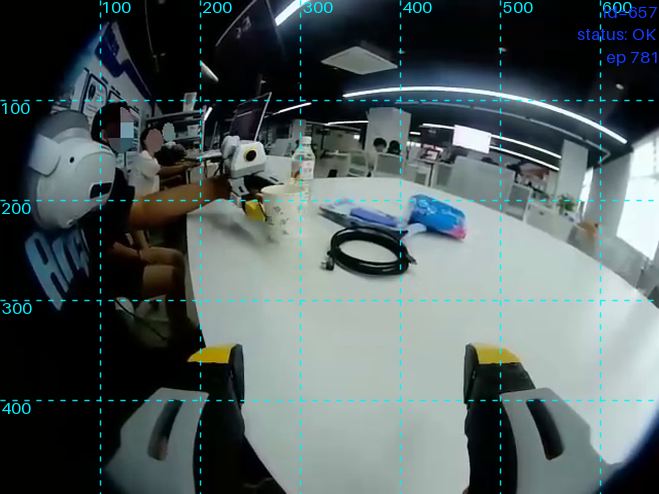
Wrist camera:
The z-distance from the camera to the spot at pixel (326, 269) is 28.5 cm.
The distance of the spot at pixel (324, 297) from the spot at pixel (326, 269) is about 5.8 cm.
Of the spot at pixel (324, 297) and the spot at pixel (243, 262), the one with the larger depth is the spot at pixel (243, 262).
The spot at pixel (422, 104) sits 382.8 cm from the camera.
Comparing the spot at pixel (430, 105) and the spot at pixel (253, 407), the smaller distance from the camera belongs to the spot at pixel (253, 407).
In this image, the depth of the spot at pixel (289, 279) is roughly 25.5 cm.
